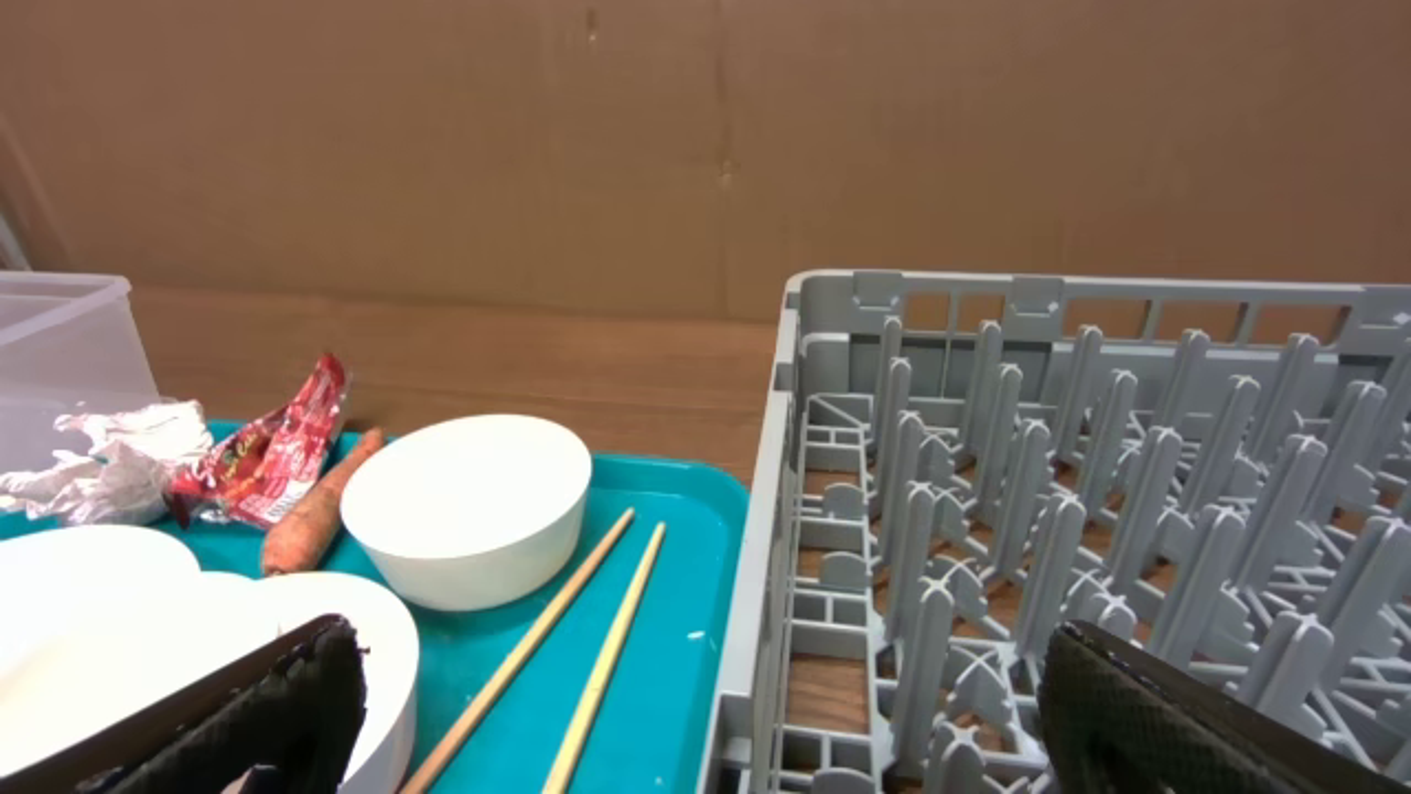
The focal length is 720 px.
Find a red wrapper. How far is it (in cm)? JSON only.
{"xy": [248, 484], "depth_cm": 40.9}
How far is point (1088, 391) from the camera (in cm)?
41.1
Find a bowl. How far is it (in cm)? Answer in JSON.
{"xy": [464, 499], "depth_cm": 38.6}
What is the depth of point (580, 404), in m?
0.515
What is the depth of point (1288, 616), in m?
0.205
